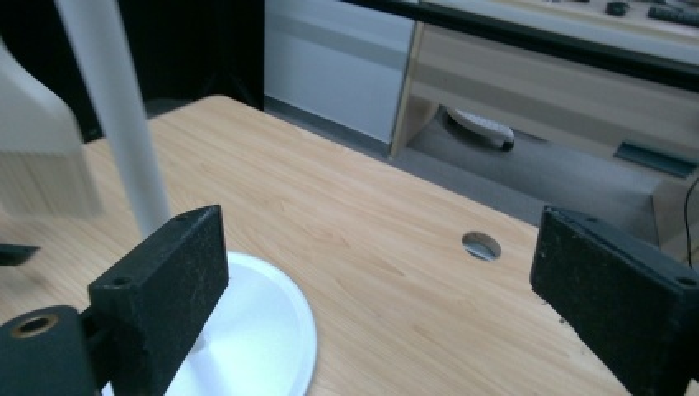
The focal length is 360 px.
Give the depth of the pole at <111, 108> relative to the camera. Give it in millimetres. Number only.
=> 155
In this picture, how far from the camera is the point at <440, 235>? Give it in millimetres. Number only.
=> 457
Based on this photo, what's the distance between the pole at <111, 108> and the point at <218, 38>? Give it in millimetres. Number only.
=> 1438
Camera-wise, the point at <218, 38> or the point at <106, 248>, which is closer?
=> point at <106, 248>
